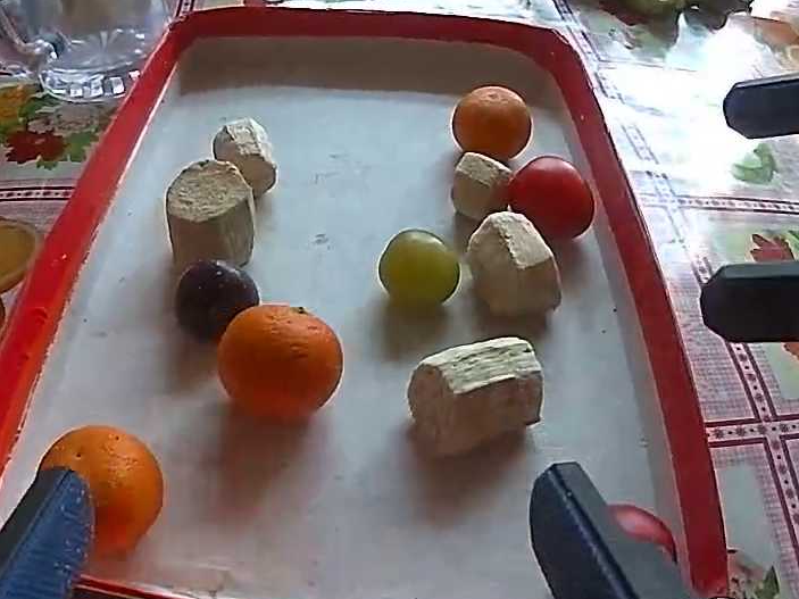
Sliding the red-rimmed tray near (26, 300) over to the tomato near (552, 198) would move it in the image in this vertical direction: up.
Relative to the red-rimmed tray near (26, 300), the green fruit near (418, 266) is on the right in the image.
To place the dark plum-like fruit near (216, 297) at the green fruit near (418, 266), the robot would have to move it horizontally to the right in the image.
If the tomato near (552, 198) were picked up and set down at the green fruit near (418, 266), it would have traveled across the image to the left.
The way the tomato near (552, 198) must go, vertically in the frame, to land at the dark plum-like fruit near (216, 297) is down.
